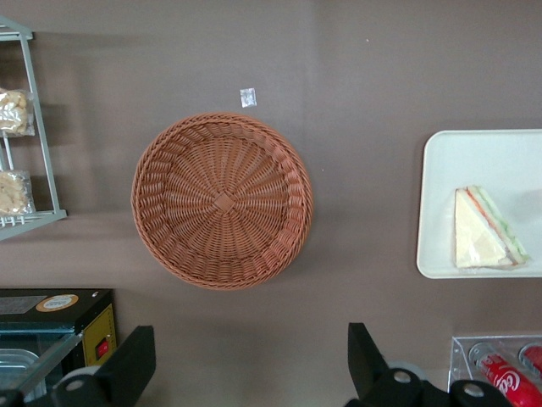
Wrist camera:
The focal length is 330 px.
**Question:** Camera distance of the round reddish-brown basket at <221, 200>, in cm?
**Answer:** About 57.7 centimetres.

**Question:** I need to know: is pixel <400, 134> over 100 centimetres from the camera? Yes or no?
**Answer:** No.

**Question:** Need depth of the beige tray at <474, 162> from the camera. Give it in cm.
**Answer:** About 56.7 centimetres.

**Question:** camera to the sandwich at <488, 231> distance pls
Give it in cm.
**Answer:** About 56.4 centimetres.

